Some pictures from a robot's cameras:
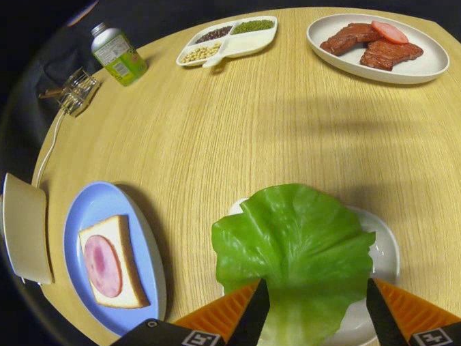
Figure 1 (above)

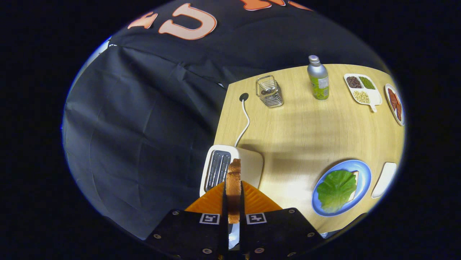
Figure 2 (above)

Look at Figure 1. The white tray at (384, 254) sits 12.5 centimetres from the camera.
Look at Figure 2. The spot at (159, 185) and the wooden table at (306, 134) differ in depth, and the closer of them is the wooden table at (306, 134).
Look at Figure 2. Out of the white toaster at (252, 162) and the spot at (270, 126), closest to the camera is the white toaster at (252, 162).
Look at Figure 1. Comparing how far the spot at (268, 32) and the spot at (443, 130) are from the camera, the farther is the spot at (268, 32).
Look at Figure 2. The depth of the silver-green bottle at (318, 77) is 22.3 centimetres.
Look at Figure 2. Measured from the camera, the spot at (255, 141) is 46.5 centimetres away.
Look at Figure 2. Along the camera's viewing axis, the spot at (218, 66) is 79.0 centimetres out.
